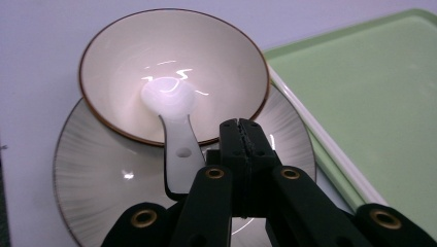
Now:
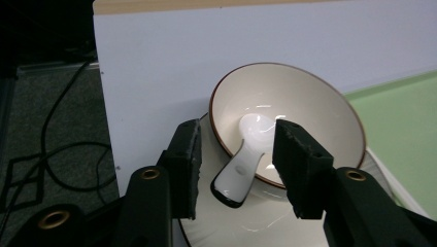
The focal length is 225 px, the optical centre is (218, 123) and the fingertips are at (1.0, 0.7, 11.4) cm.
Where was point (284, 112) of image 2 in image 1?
[190, 65]
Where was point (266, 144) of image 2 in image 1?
[181, 104]
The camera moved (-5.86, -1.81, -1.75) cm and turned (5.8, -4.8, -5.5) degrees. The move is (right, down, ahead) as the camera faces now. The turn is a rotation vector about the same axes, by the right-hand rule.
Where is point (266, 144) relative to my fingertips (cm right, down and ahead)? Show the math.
Match in image 1: (181, 104)
Lens distortion: small
Without the rotation = (181, 104) rotated by (-5.8, 4.8, 5.5) degrees = (201, 124)
Shift in x = 201 - 266 = -65 px
Pixels from centre = 201 - 218 = -17 px
Depth = (focal length * move right - pixels from centre * move ahead) / shift = (225 * (-5.86) - (-17) * (-1.75)) / (-65) = (-1318.5 - 29.75) / (-65) = -1348.25 / (-65) = 20.7 cm
Right of the camera = (x - centre x) * depth / focal length = (266 - 218) * 20.7 / 225 = 4.4 cm
Down from the camera = (y - centre y) * depth / focal length = (144 - 123) * 20.7 / 225 = 1.9 cm
Offset = (right, down, depth) - fingertips = (4.4, 1.9, 20.7) - (1.0, 0.7, 11.4) = (3.4, 1.2, 9.3) cm
Is that point where the fingertips would close? no
